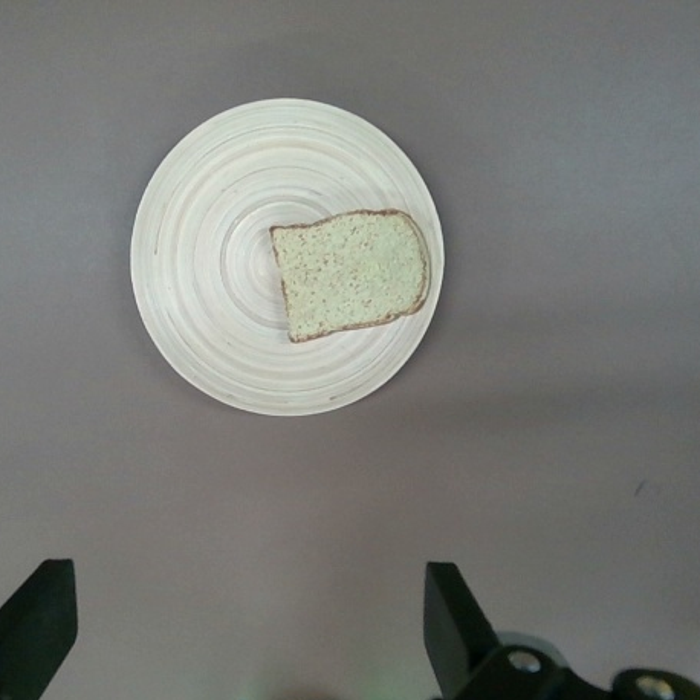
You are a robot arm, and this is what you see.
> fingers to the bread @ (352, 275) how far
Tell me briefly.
0.443 m from the fingertips.
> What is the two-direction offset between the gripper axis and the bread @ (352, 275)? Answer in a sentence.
You'd move 0.072 m right and 0.120 m up.
